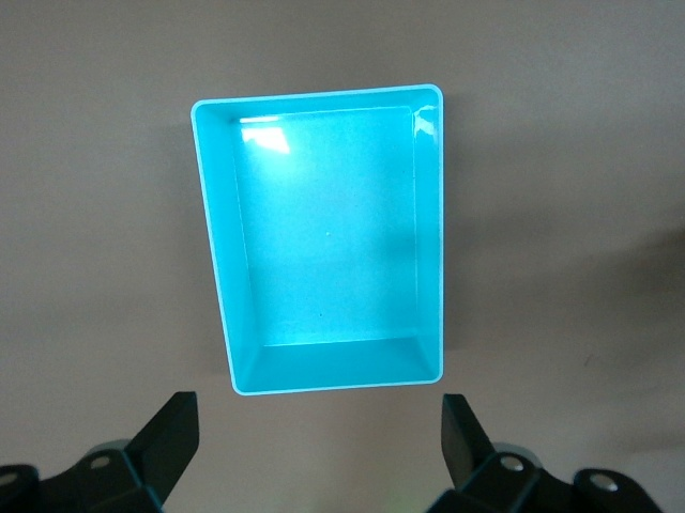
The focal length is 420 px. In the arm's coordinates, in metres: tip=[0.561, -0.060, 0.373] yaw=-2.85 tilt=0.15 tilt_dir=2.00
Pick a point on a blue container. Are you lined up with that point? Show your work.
Blue container: at (333, 236)
Going straight down, the gripper lands at: (331, 241)
Error right in the picture: about 0.003 m
Error up in the picture: about 0.006 m
Picture right, in the arm's axes = (cos(yaw), sin(yaw)) = (cos(-2.85), sin(-2.85)) = (-0.958, -0.287)
Picture up, in the arm's axes = (-sin(yaw), cos(yaw)) = (0.287, -0.958)
Move = error right * picture right + error up * picture up = 0.003 * (-0.958, -0.287) + 0.006 * (0.287, -0.958) = (-0.001, -0.007) m
Goal = tip + move = (0.561, -0.060) + (-0.001, -0.007) = (0.560, -0.067) m
Distance to move = sqrt((-0.001)^2 + (-0.007)^2) = 0.007 m
Lined up (within 0.02 m)? 0.007 < 0.02, so yes
